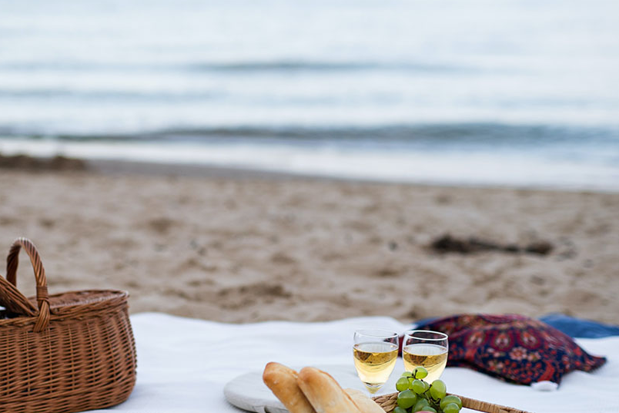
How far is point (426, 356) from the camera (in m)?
2.63
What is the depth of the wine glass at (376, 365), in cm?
266.6
